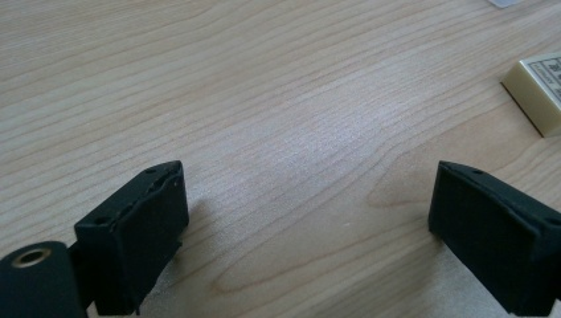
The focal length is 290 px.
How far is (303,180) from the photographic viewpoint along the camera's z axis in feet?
0.352

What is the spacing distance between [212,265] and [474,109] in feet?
0.403

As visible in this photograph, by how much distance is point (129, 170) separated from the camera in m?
0.109

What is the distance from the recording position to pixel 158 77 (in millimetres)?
131

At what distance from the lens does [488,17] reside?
150mm

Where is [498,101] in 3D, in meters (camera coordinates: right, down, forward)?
(0.095, -0.025, 0.125)

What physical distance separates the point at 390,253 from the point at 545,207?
0.045 metres

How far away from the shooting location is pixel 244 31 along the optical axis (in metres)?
0.145

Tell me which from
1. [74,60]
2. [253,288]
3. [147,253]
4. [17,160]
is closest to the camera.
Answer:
[147,253]

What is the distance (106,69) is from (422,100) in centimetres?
14.5

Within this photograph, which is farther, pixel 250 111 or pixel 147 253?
pixel 250 111

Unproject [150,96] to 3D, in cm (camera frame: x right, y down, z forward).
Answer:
(-5.7, -2.8, 12.6)

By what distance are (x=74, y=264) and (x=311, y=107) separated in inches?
3.76

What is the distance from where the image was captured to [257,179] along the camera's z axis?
0.353 ft

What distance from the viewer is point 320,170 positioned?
10.9 centimetres

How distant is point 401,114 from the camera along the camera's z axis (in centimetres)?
12.1

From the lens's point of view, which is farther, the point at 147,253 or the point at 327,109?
the point at 327,109
